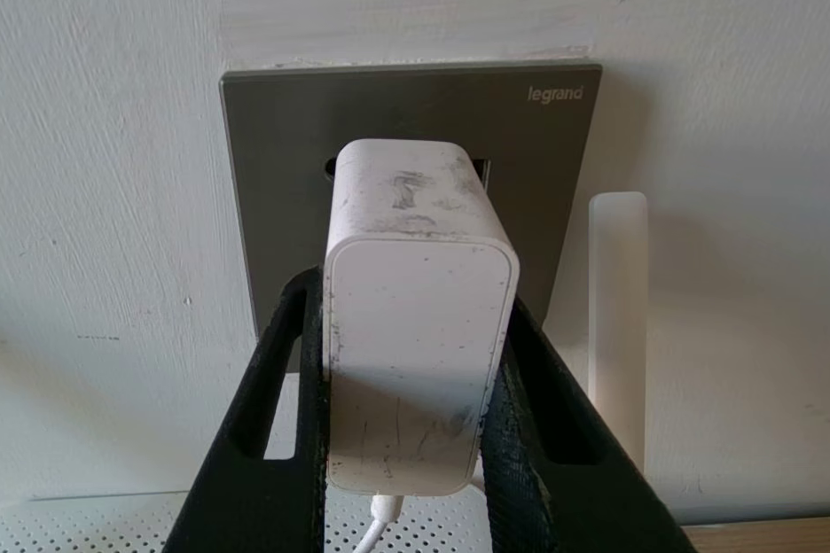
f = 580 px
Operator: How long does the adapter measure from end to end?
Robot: I make the adapter about 7.2 cm.
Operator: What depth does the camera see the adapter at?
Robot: Depth: 9.6 cm.
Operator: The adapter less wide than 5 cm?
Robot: yes
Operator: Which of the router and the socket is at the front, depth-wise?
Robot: The socket is nearer.
